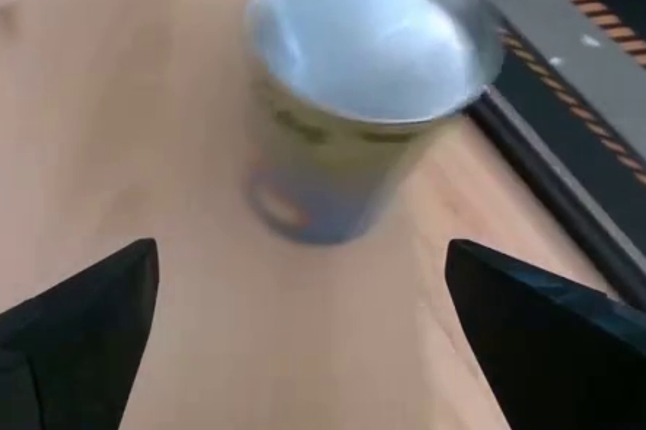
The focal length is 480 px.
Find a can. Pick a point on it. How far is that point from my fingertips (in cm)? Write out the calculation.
Where the fingertips would meet: at (311, 256), depth ≈ 10.9 cm
Can: at (371, 19), depth ≈ 13.5 cm
Ahead = object depth − fingertip depth = 13.5 − 10.9 = 2.6 cm
Right of the fingertips ≈ 2.0 cm
Down from the fingertips ≈ -6.3 cm
Distance = √(ahead² + right² + down²) = √(2.6² + 2.0² + (-6.3)²) = 7.1 cm
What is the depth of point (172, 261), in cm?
19.5
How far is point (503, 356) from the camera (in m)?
0.086
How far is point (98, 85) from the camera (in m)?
0.232
